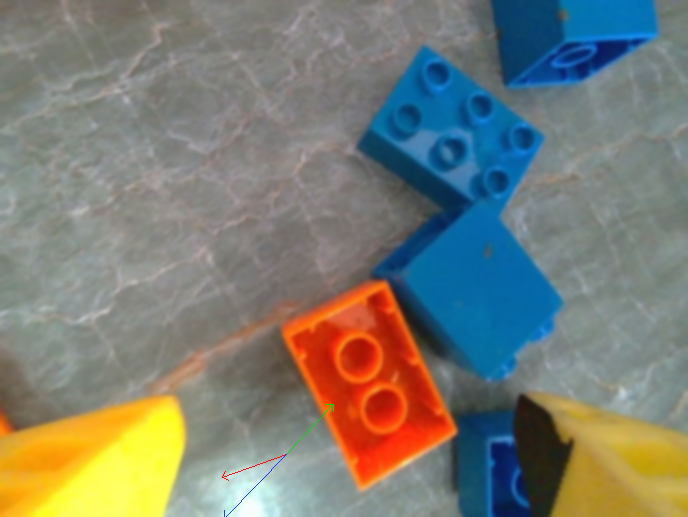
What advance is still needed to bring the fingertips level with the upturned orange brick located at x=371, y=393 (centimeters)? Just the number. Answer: 1.9
